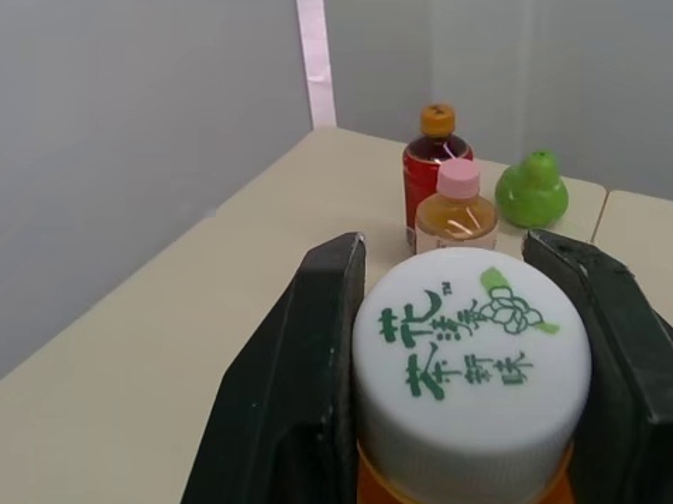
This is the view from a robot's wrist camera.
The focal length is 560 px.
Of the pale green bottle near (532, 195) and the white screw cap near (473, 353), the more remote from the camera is the pale green bottle.
